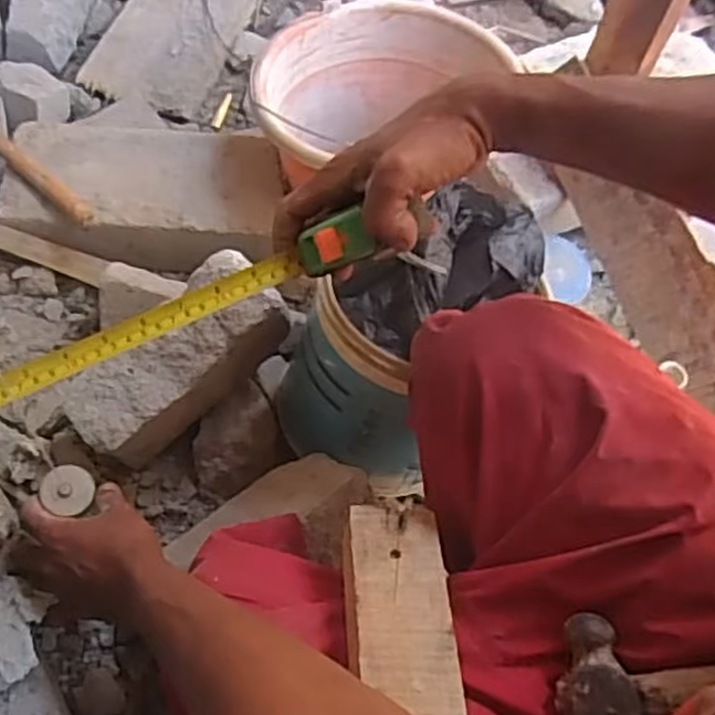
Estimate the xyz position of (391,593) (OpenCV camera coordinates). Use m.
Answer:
(0.017, 0.137, 0.439)

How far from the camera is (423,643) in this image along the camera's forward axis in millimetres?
416

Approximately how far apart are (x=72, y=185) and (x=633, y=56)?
1.779ft

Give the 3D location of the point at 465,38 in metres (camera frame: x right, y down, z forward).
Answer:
(0.099, -0.317, 0.835)

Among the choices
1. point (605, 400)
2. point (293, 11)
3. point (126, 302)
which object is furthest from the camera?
point (293, 11)

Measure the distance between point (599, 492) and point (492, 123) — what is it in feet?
0.664

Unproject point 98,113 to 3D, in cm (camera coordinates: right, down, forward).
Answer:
(-30.2, -27.9, 87.3)

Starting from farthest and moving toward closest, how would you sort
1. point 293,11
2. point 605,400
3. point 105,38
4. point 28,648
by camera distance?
point 293,11
point 105,38
point 28,648
point 605,400

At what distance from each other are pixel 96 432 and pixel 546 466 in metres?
0.355

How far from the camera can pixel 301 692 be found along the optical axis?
1.058 ft

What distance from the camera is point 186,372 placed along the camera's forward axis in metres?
0.609

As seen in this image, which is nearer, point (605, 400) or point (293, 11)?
point (605, 400)

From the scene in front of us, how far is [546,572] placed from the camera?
1.450 ft

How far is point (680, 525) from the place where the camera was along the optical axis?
423mm

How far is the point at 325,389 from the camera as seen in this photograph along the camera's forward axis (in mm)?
620

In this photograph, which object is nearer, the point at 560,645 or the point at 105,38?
the point at 560,645

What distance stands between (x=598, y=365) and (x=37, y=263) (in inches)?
21.30

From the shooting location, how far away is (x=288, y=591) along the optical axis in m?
0.479

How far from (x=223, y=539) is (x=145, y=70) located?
0.639 m

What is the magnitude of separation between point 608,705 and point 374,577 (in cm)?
13.5

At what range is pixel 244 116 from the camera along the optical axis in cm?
94.0

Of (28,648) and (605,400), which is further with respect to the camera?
(28,648)

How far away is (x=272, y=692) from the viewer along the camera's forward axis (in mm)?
320
